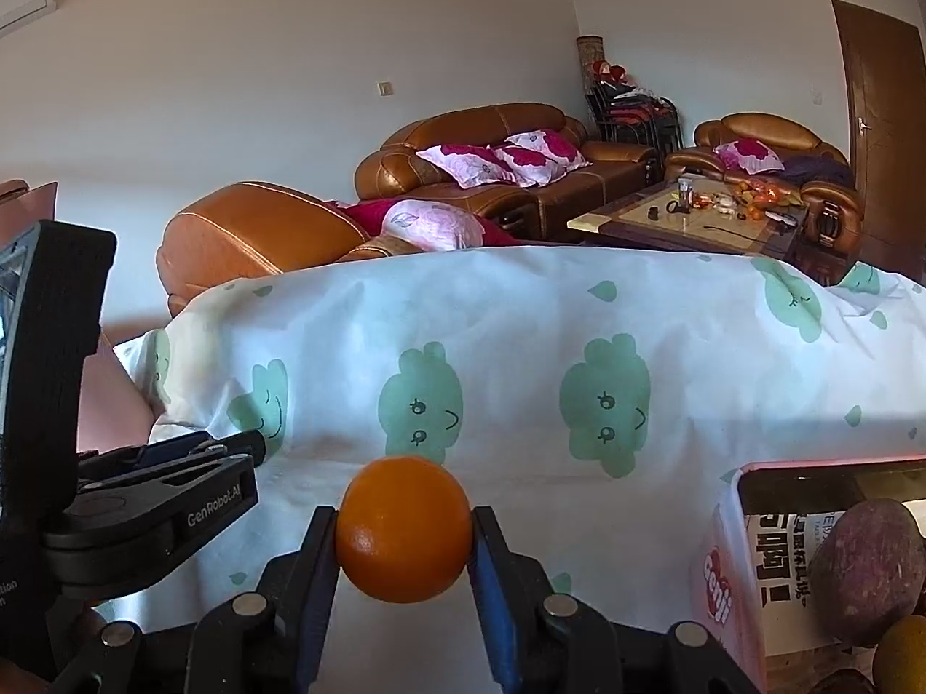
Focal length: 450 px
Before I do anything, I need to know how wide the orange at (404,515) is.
About 3.3 centimeters
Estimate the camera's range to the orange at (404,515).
About 10.4 centimeters
